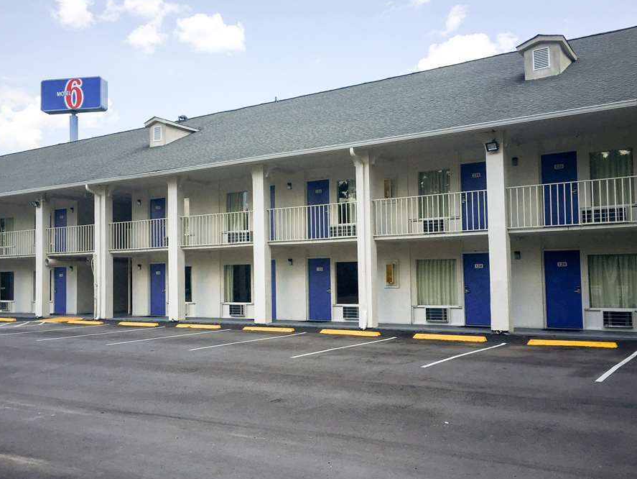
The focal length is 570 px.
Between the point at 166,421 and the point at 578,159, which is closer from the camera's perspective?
the point at 166,421

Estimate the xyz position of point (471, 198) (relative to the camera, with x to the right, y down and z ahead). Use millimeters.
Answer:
(4482, -1189, 16984)

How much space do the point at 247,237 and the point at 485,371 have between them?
1221 cm

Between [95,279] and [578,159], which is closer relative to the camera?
[578,159]

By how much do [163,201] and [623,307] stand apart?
16.8m

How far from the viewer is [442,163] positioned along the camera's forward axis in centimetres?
1779

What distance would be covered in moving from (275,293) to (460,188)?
7558 mm

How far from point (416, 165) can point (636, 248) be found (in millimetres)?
6541

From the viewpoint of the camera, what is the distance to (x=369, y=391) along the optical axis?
8.91 m

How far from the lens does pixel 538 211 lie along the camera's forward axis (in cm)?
1605

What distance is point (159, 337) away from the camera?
54.1 ft

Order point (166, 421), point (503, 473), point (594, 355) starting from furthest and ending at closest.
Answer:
point (594, 355)
point (166, 421)
point (503, 473)

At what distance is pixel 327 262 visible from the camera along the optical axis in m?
19.8

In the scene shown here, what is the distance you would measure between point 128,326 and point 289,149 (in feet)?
28.3

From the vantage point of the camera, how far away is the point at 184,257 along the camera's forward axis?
69.3 feet

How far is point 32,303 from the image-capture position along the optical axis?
27022mm

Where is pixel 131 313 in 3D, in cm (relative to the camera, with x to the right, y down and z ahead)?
(-790, 314, 2403)

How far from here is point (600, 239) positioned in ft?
51.6

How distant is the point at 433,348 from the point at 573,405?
18.3 feet

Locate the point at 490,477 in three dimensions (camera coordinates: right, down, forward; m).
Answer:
(1.57, 2.18, 5.26)

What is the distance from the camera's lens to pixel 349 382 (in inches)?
378

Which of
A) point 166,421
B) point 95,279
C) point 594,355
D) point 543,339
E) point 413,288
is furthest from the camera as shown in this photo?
point 95,279
